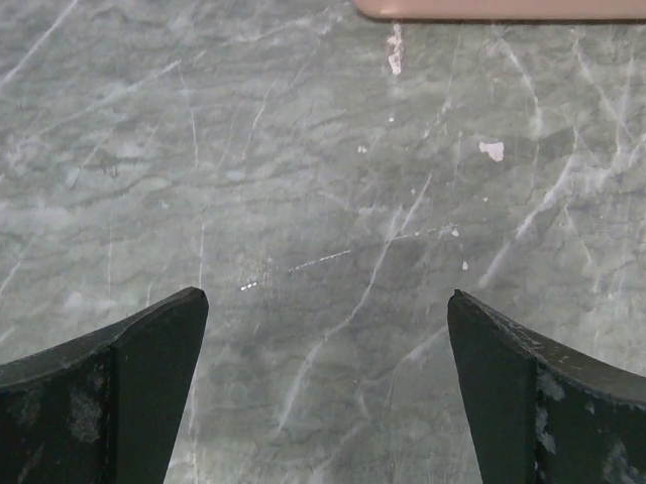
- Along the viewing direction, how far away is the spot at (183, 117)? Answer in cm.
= 22.9
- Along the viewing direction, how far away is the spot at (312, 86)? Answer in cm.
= 23.0
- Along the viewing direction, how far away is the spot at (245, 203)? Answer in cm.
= 20.8
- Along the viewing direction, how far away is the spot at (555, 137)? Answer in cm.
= 20.7
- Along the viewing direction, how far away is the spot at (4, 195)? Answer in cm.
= 22.1
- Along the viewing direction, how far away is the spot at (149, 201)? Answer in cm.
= 21.3
